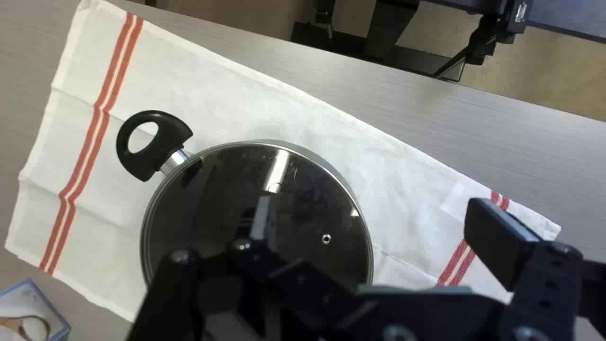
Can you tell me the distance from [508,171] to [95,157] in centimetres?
55.1

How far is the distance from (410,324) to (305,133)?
375mm

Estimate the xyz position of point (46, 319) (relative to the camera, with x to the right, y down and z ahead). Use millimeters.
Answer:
(-391, 226, 528)

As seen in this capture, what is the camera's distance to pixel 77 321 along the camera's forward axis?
54.2 cm

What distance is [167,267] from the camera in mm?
102

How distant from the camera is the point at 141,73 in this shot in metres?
0.468

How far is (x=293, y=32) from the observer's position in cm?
113.2

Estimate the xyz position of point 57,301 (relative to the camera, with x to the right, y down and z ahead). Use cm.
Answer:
(-38.3, 20.3, 54.2)

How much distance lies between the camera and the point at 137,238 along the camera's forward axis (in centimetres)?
50.2

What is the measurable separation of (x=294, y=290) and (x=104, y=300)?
1.833ft

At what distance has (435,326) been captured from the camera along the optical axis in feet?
0.278

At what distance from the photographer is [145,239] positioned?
0.357 meters

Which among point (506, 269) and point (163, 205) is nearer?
point (506, 269)

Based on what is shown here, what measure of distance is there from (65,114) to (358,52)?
862 millimetres

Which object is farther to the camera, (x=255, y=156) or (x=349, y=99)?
(x=349, y=99)

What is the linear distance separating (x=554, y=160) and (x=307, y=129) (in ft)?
0.975

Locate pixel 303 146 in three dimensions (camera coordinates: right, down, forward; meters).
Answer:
(0.000, -0.033, 0.448)

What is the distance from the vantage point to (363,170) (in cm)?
44.2

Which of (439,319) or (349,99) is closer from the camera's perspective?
(439,319)

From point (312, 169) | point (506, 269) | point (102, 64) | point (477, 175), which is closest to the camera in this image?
point (506, 269)

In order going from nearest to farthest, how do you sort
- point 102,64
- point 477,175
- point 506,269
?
point 506,269, point 477,175, point 102,64

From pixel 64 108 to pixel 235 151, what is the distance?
31.3 centimetres

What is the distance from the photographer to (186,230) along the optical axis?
0.358 m
